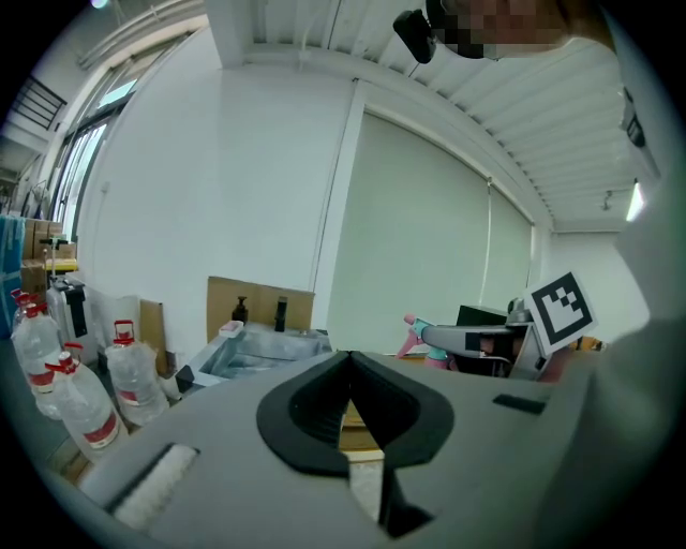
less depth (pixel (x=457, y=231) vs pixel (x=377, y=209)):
Pixel (x=377, y=209)
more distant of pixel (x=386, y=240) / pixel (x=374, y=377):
Pixel (x=386, y=240)
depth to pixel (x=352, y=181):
104.1 centimeters
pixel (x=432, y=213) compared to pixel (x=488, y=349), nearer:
Pixel (x=488, y=349)
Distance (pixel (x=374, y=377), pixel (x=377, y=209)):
117.3 centimeters
